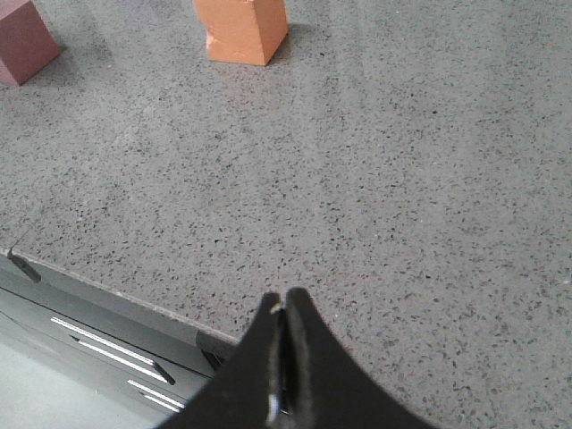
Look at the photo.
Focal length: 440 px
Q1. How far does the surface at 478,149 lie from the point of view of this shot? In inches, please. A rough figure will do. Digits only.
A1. 12

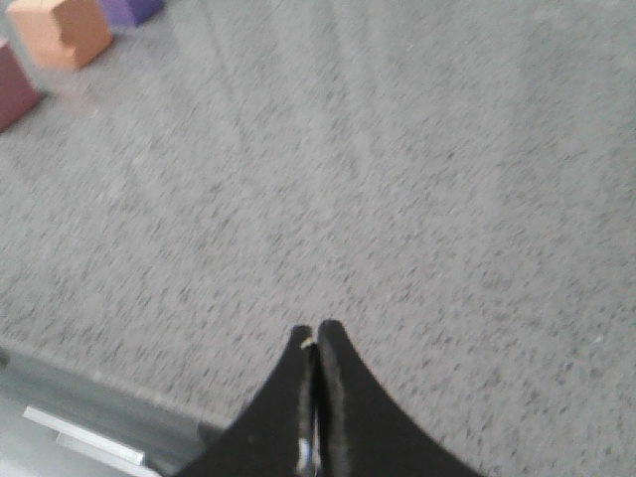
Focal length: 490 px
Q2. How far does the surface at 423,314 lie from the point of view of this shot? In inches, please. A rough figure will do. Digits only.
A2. 10

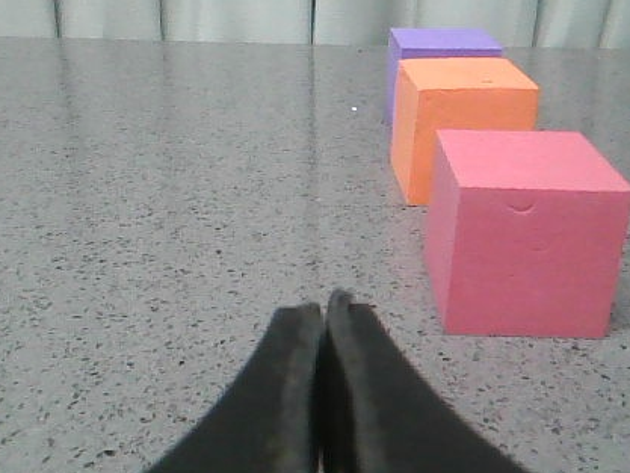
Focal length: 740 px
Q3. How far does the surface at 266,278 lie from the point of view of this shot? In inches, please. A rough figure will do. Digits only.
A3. 12

